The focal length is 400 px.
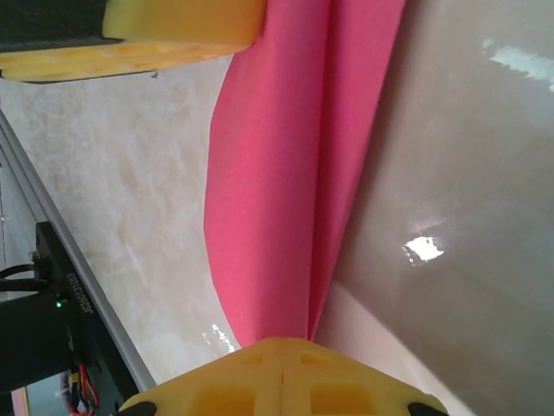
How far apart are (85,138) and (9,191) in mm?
290

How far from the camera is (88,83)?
0.770ft

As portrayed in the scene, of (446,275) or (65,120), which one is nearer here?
(446,275)

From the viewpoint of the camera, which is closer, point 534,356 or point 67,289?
point 534,356

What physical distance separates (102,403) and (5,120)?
337 millimetres

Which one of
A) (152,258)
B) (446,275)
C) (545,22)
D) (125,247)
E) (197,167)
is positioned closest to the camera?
(545,22)

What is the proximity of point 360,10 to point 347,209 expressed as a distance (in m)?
0.046

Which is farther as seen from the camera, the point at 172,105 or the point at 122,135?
the point at 122,135

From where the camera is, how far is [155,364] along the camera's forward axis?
0.219 meters

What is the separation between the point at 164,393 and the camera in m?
0.067

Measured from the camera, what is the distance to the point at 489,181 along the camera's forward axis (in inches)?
3.14

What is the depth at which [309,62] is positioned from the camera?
92mm

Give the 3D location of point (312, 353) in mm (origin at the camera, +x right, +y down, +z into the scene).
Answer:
(7, 29, 81)

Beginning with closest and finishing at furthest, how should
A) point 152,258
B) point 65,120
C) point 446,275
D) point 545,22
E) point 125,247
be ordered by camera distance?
point 545,22, point 446,275, point 152,258, point 125,247, point 65,120

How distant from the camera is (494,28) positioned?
7.5cm

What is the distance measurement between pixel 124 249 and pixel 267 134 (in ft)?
0.532

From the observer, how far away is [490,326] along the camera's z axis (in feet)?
0.274

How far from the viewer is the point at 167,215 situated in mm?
184

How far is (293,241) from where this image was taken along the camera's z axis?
103mm

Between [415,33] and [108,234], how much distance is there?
21.2cm

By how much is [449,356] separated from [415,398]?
0.107 ft

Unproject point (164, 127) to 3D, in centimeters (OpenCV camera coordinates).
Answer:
(-4.9, -3.5, 17.5)

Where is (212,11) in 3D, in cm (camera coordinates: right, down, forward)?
(-1.0, -3.1, 6.4)
